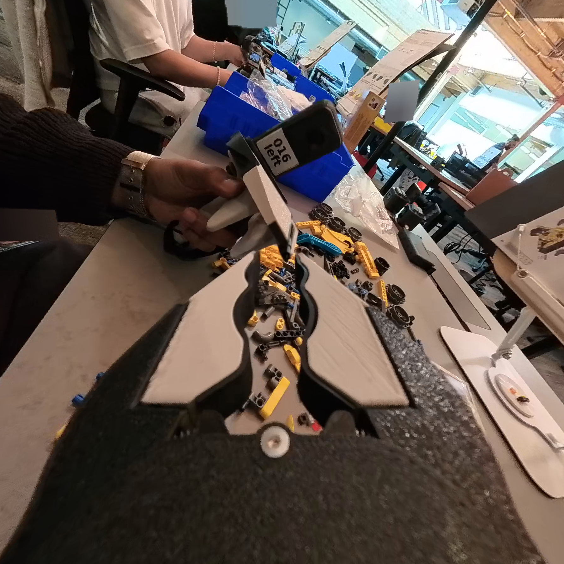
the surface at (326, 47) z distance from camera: 1864 millimeters
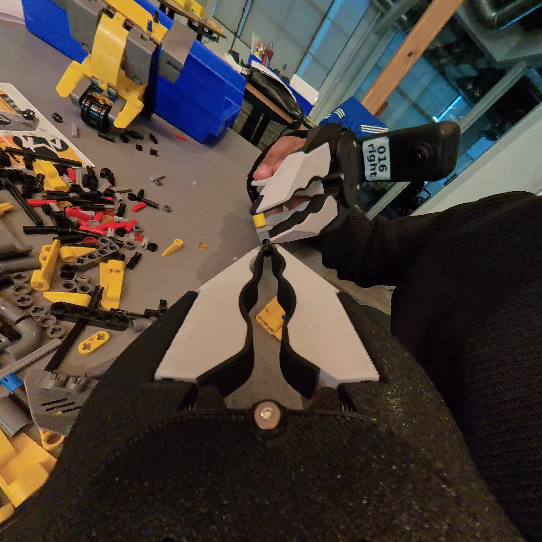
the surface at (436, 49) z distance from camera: 3919 millimeters
